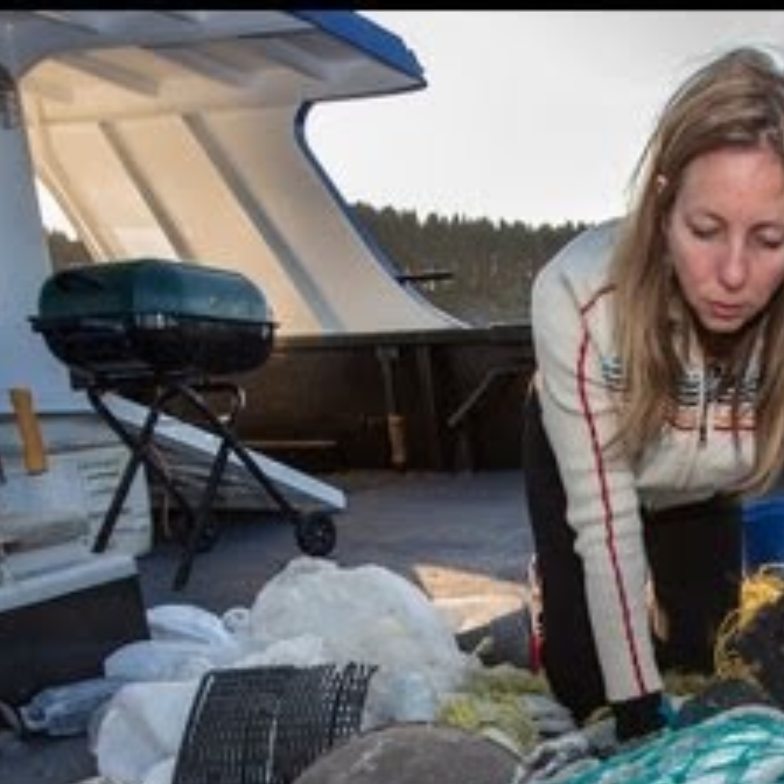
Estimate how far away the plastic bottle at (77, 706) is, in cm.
244.1
